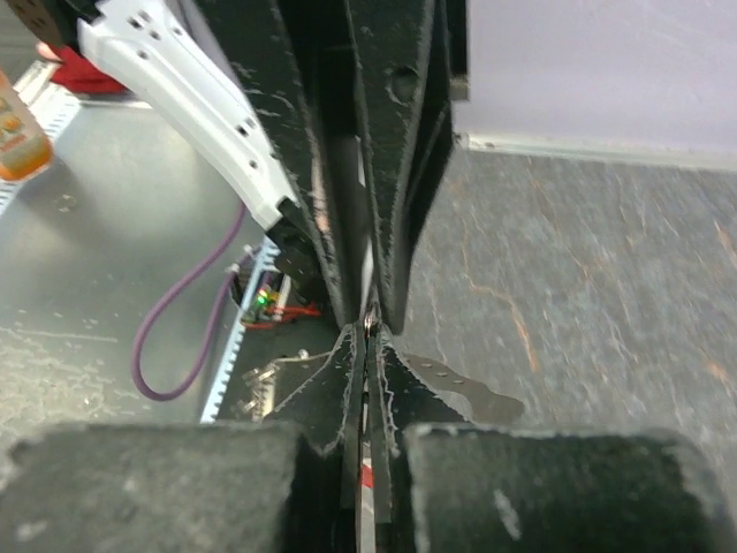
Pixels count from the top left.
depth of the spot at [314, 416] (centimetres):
8.1
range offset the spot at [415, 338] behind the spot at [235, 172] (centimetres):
10.3
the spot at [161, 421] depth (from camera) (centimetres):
45.5
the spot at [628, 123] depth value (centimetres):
65.2
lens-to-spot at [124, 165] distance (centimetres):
64.1
